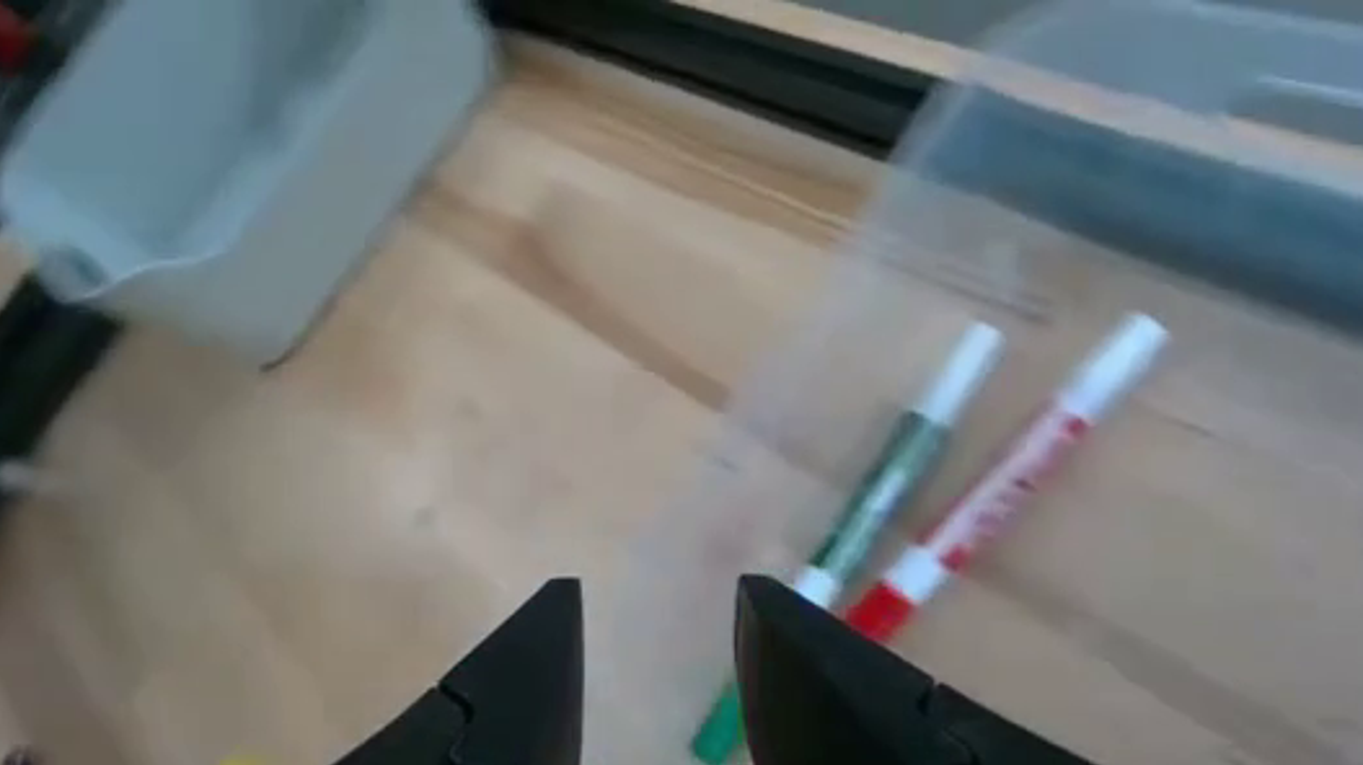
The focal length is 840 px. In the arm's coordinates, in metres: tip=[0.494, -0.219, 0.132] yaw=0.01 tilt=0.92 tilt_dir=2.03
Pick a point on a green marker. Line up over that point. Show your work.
Green marker: at (914, 448)
Spot straight below the gripper: (878, 726)
Error right in the image ≈ 0.022 m
Error up in the image ≈ 0.066 m
Image right, in the arm's axes = (cos(yaw), sin(yaw)) = (cos(0.01), sin(0.01)) = (1.000, 0.010)
Image up, in the arm's axes = (-sin(yaw), cos(yaw)) = (-0.010, 1.000)
Move = error right · image right + error up · image up = 0.022 · (1.000, 0.010) + 0.066 · (-0.010, 1.000) = (0.021, 0.066) m
Goal = tip + move = (0.494, -0.219) + (0.021, 0.066) = (0.515, -0.153) m
Length of the move = √(0.021² + 0.066²) = 0.069 m
Lined up to begin with (within 0.02 m)? 0.069 ≥ 0.02, so no
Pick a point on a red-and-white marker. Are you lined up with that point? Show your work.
Red-and-white marker: at (1116, 365)
Spot straight below the gripper: (878, 726)
Error right in the image ≈ 0.070 m
Error up in the image ≈ 0.079 m
Image right, in the arm's axes = (cos(yaw), sin(yaw)) = (cos(0.01), sin(0.01)) = (1.000, 0.010)
Image up, in the arm's axes = (-sin(yaw), cos(yaw)) = (-0.010, 1.000)
Move = error right · image right + error up · image up = 0.070 · (1.000, 0.010) + 0.079 · (-0.010, 1.000) = (0.069, 0.080) m
Goal = tip + move = (0.494, -0.219) + (0.069, 0.080) = (0.563, -0.139) m
Length of the move = √(0.069² + 0.080²) = 0.106 m
Lined up (within 0.02 m)? 0.106 ≥ 0.02, so no
